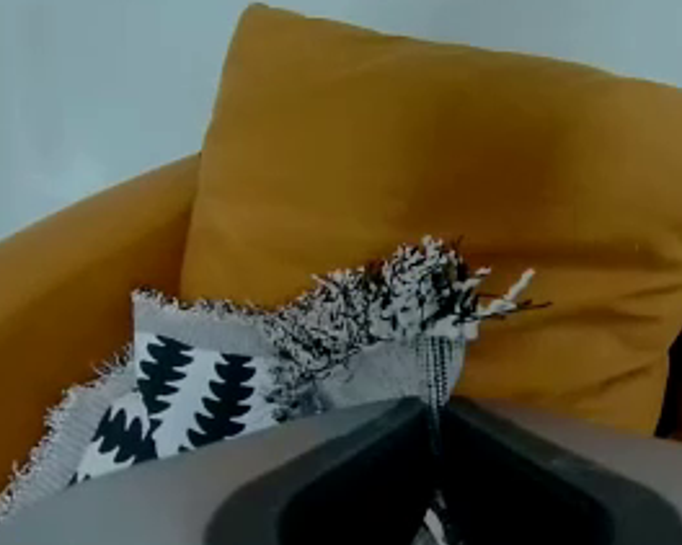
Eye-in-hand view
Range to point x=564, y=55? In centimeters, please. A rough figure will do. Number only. 34
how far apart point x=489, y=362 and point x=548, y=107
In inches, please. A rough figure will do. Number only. 8
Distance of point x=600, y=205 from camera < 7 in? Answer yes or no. No
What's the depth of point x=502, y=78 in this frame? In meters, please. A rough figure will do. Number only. 0.25
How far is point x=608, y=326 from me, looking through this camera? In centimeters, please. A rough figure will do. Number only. 24
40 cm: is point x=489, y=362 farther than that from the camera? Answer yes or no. No
